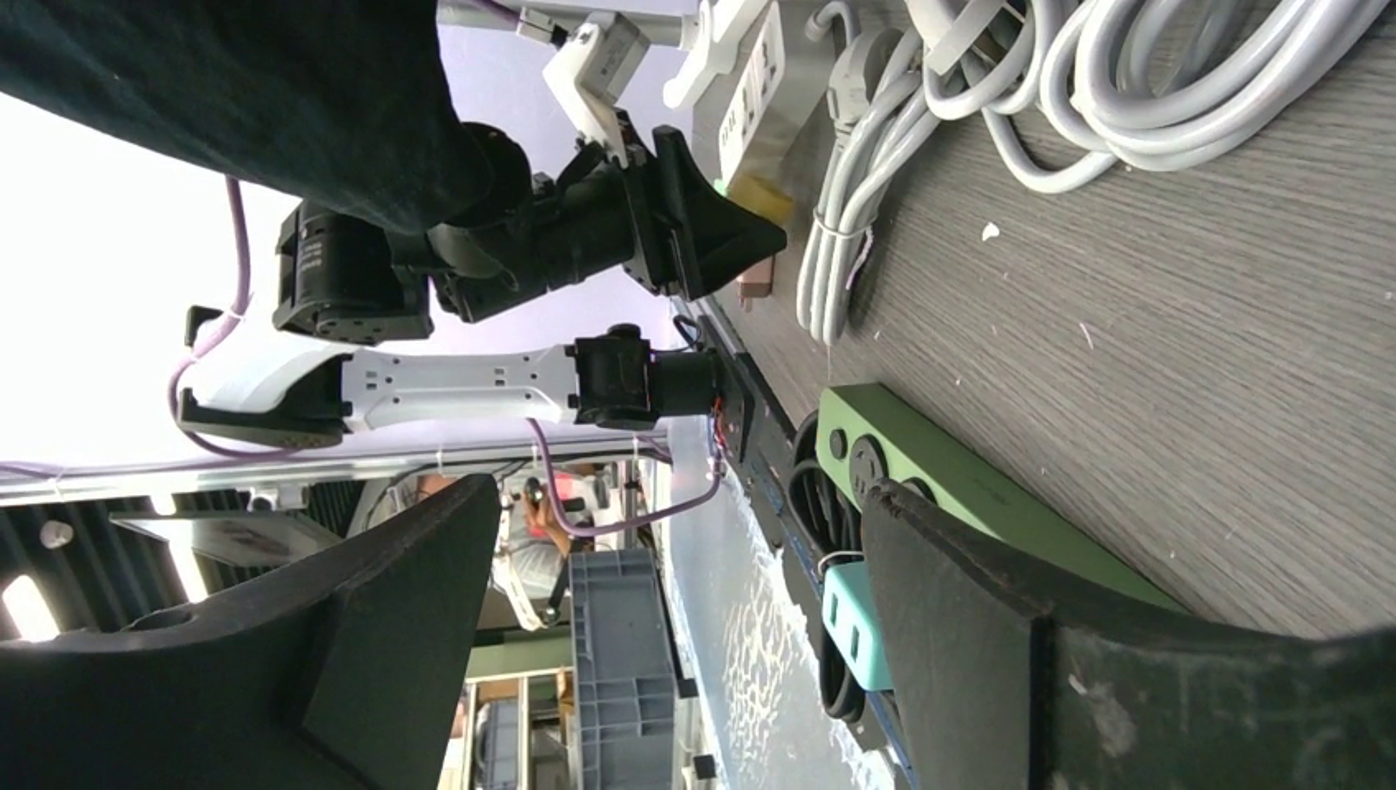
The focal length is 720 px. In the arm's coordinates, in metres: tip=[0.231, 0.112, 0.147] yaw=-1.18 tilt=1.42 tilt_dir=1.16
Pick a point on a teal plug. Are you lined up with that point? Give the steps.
Teal plug: at (850, 616)
Where the gripper would land if lowered vertically: (1223, 464)
Error right in the picture ≈ -0.061 m
Error up in the picture ≈ -0.057 m
Picture right, in the arm's axes = (cos(yaw), sin(yaw)) = (cos(-1.18), sin(-1.18)) = (0.381, -0.925)
Picture up, in the arm's axes = (-sin(yaw), cos(yaw)) = (0.925, 0.381)
Move = error right × picture right + error up × picture up = -0.061 × (0.381, -0.925) + (-0.057) × (0.925, 0.381) = (-0.076, 0.035) m
Goal = tip + move = (0.231, 0.112) + (-0.076, 0.035) = (0.155, 0.147) m
Distance to move = √((-0.076)² + 0.035²) = 0.084 m
Lined up (within 0.02 m)? 0.084 ≥ 0.02, so no
